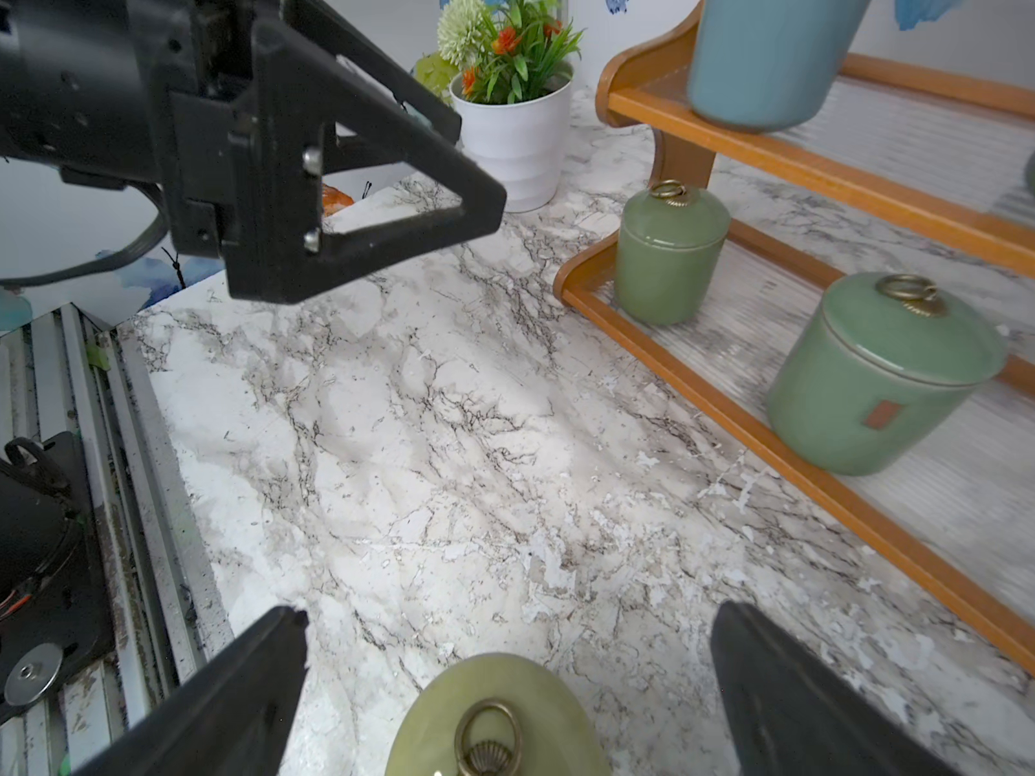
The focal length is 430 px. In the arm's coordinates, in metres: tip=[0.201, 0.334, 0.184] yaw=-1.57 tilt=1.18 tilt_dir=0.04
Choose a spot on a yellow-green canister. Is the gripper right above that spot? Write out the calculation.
Yellow-green canister: at (497, 718)
Where the gripper would land: (521, 694)
Error right in the image ≈ -0.008 m
Error up in the image ≈ -0.007 m
Image right, in the arm's axes = (cos(yaw), sin(yaw)) = (cos(-1.57), sin(-1.57)) = (0.001, -1.000)
Image up, in the arm's axes = (-sin(yaw), cos(yaw)) = (1.000, 0.001)
Move = error right * image right + error up * image up = -0.008 * (0.001, -1.000) + (-0.007) * (1.000, 0.001) = (-0.007, 0.008) m
Goal = tip + move = (0.201, 0.334) + (-0.007, 0.008) = (0.194, 0.342) m
Length of the move = sqrt((-0.007)^2 + 0.008^2) = 0.011 m
Lined up (within 0.02 m)? 0.011 < 0.02, so yes
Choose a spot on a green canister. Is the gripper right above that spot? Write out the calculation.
Green canister: at (894, 351)
Where the gripper would land: (521, 694)
Error right in the image ≈ 0.185 m
Error up in the image ≈ 0.127 m
Image right, in the arm's axes = (cos(yaw), sin(yaw)) = (cos(-1.57), sin(-1.57)) = (0.001, -1.000)
Image up, in the arm's axes = (-sin(yaw), cos(yaw)) = (1.000, 0.001)
Move = error right * image right + error up * image up = 0.185 * (0.001, -1.000) + 0.127 * (1.000, 0.001) = (0.127, -0.185) m
Goal = tip + move = (0.201, 0.334) + (0.127, -0.185) = (0.328, 0.149) m
Length of the move = sqrt(0.127^2 + (-0.185)^2) = 0.224 m
Lined up (within 0.02 m)? 0.224 >= 0.02, so no
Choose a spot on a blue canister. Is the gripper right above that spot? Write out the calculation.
Blue canister: at (773, 46)
Where the gripper would land: (521, 694)
Error right in the image ≈ 0.134 m
Error up in the image ≈ 0.231 m
Image right, in the arm's axes = (cos(yaw), sin(yaw)) = (cos(-1.57), sin(-1.57)) = (0.001, -1.000)
Image up, in the arm's axes = (-sin(yaw), cos(yaw)) = (1.000, 0.001)
Move = error right * image right + error up * image up = 0.134 * (0.001, -1.000) + 0.231 * (1.000, 0.001) = (0.231, -0.134) m
Goal = tip + move = (0.201, 0.334) + (0.231, -0.134) = (0.432, 0.200) m
Length of the move = sqrt(0.231^2 + (-0.134)^2) = 0.267 m
Lined up (within 0.02 m)? 0.267 >= 0.02, so no
